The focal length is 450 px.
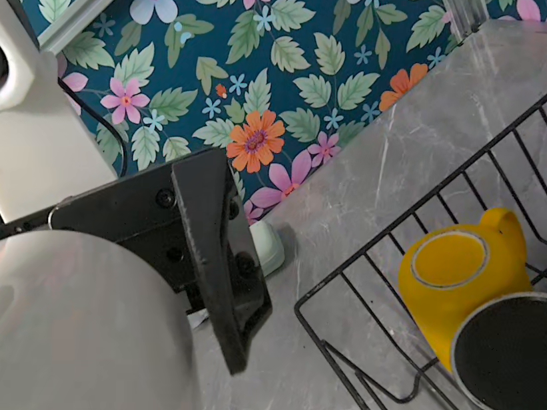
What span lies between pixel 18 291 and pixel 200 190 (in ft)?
0.250

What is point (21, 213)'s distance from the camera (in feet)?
0.538

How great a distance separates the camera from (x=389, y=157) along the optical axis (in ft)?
2.198

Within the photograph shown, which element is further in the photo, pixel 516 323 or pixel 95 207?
pixel 516 323

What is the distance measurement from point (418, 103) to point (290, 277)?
313mm

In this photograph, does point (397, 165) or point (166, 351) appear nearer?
point (166, 351)

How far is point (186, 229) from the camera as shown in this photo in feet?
0.444

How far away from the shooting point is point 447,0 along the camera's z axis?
806mm

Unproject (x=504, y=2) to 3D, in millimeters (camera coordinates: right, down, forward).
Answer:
(327, -277, 757)

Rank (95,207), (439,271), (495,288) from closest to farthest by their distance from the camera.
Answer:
(95,207)
(495,288)
(439,271)

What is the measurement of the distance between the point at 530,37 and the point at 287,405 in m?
0.554

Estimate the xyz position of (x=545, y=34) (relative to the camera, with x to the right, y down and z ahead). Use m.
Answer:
(0.341, -0.204, 0.674)

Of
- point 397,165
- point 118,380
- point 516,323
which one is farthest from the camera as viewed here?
point 397,165

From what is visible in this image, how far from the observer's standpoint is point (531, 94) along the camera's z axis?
2.009 feet

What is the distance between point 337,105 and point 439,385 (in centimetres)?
48.8

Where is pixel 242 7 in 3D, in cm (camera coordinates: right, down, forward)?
(-5.1, -27.1, 68.2)

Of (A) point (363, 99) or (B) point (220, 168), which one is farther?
(A) point (363, 99)

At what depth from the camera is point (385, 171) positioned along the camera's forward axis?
2.145 ft

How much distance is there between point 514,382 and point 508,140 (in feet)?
1.201

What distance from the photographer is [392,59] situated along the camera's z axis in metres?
0.811

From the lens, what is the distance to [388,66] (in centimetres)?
81.2

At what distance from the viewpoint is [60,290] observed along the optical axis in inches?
3.40

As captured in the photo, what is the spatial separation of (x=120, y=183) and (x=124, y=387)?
10.4 cm
